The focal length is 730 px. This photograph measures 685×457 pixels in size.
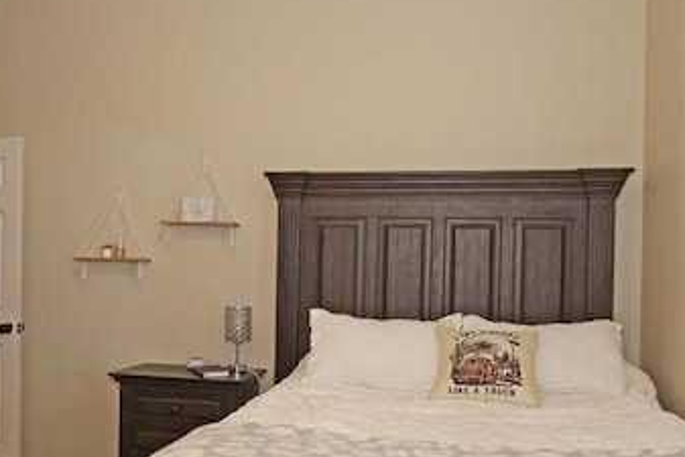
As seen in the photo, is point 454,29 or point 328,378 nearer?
point 328,378

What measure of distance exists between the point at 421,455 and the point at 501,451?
9.3 inches

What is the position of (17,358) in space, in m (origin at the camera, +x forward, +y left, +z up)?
(4.00, 1.84, -0.73)

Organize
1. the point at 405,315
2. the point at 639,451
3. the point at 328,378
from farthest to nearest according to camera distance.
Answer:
the point at 405,315 → the point at 328,378 → the point at 639,451

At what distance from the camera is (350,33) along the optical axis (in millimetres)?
3863

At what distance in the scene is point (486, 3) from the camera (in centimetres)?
374

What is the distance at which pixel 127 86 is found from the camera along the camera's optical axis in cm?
409

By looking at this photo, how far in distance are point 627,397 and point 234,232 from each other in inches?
82.3

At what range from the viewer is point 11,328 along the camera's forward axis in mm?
3982

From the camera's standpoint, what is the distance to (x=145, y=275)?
13.2 feet

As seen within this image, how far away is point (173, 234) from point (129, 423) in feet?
3.41

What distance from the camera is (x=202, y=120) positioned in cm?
400

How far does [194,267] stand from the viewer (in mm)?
3975

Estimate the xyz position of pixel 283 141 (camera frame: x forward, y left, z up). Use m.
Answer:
(3.91, 0.32, 0.47)

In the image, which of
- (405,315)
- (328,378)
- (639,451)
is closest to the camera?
(639,451)

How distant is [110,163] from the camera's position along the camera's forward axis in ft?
13.4

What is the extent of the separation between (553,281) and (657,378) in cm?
62

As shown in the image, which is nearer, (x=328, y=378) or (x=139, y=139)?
(x=328, y=378)

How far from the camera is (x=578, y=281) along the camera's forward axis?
3.52m

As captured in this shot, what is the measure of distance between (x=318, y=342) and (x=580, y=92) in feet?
5.86

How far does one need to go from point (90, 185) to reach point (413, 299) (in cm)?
196

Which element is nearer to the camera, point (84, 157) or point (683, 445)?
point (683, 445)

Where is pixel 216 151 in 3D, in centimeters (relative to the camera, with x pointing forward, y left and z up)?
(397, 70, 42)
